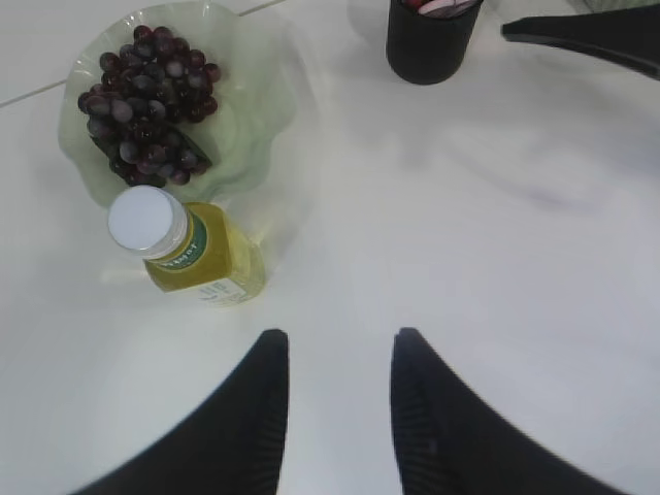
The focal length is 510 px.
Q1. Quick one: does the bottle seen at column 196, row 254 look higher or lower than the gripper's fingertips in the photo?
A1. higher

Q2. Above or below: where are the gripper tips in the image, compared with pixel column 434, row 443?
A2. above

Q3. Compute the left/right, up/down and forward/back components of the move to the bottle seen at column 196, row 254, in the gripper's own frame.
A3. left: 0.090 metres / down: 0.060 metres / forward: 0.201 metres

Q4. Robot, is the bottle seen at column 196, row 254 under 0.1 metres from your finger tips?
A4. no

